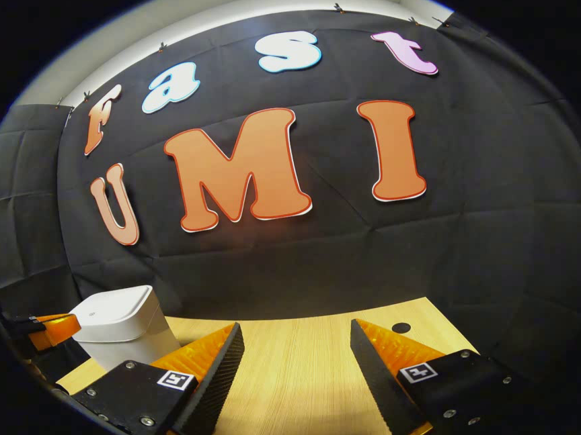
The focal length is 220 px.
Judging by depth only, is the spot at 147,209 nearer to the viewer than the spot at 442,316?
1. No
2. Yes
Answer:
1. No
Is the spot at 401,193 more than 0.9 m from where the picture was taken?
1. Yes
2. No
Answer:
2. No
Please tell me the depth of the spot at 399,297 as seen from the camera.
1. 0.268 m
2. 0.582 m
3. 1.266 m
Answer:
2. 0.582 m
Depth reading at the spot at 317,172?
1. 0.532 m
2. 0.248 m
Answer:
1. 0.532 m
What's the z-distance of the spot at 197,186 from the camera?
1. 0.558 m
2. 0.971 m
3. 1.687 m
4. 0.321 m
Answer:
1. 0.558 m
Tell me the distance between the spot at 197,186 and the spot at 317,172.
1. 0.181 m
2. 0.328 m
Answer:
2. 0.328 m
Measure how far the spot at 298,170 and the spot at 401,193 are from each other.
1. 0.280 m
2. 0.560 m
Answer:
1. 0.280 m
